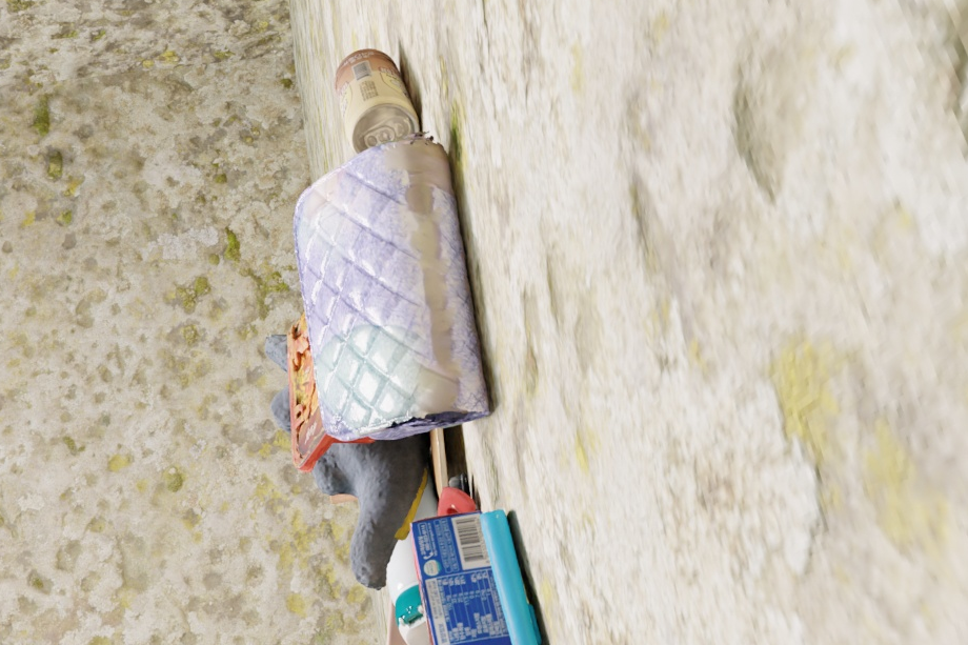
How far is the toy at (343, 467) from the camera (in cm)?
94.7
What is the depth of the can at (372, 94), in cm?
80.5
